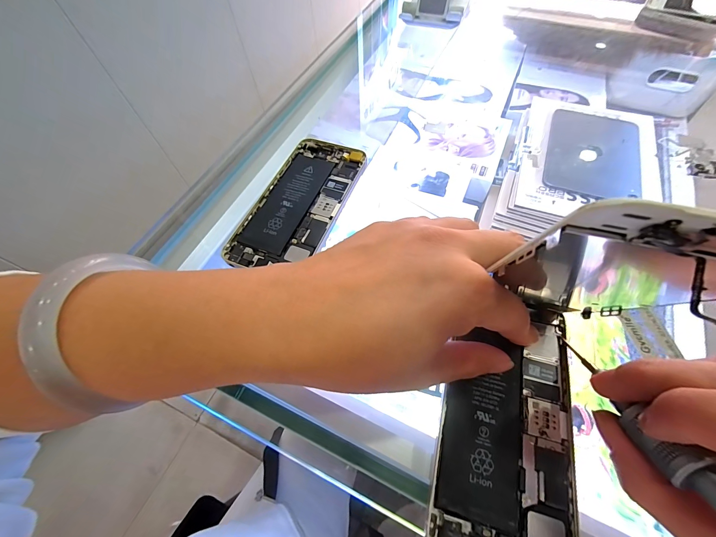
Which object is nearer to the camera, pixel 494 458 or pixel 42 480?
pixel 494 458

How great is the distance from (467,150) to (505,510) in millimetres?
553

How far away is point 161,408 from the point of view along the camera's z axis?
1.006 m

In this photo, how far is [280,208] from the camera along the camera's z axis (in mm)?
213

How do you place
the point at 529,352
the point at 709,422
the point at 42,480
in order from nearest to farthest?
the point at 709,422
the point at 529,352
the point at 42,480

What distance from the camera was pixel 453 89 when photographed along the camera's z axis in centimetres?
65.4

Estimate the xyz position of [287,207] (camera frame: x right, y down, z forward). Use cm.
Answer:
(-5.0, -4.3, 21.5)

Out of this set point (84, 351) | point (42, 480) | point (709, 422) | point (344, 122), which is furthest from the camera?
point (42, 480)

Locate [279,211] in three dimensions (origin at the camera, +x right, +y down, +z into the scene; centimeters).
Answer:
(-5.5, -4.0, 21.2)

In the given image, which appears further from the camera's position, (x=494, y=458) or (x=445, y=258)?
(x=494, y=458)

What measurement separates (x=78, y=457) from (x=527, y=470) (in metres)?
1.259

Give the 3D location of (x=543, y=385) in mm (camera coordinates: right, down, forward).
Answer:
(93, 58, 151)

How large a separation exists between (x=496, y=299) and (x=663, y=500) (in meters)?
0.089

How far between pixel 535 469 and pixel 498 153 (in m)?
0.545

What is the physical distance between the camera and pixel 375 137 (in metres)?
0.581

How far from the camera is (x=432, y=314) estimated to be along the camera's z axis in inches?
4.12

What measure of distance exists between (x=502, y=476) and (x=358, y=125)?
0.608 m

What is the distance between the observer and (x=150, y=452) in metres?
0.937

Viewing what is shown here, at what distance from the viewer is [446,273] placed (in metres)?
0.110

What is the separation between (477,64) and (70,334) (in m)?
0.864

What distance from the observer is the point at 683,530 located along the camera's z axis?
0.103 metres

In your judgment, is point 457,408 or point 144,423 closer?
point 457,408

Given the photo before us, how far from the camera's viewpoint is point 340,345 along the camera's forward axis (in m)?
0.105
